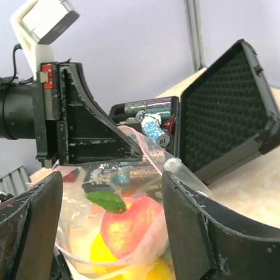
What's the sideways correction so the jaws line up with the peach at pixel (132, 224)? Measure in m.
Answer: right by 0.018 m
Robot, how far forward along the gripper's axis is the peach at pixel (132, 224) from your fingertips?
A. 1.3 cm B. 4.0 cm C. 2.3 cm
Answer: C.
